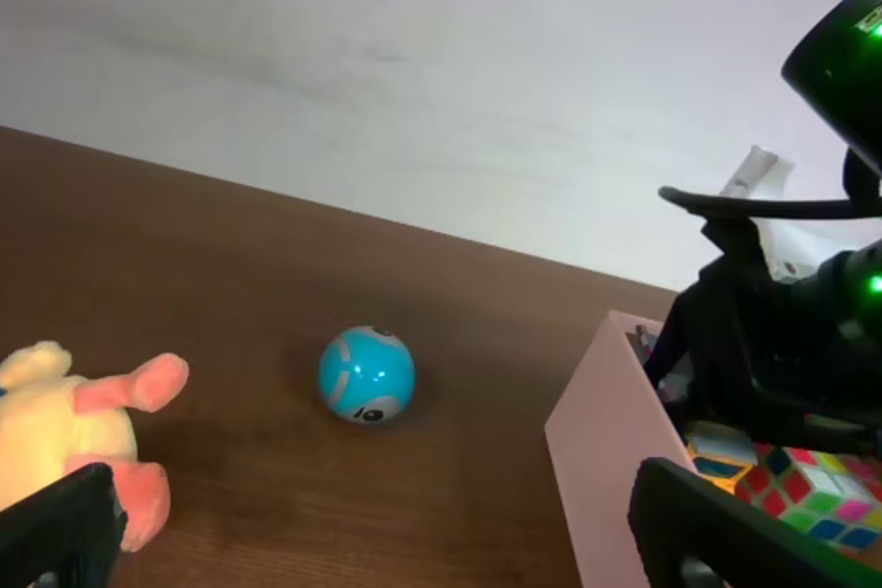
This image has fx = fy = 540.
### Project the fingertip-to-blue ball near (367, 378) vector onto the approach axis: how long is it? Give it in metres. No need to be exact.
0.19

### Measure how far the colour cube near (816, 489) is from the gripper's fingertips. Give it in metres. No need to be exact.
0.33

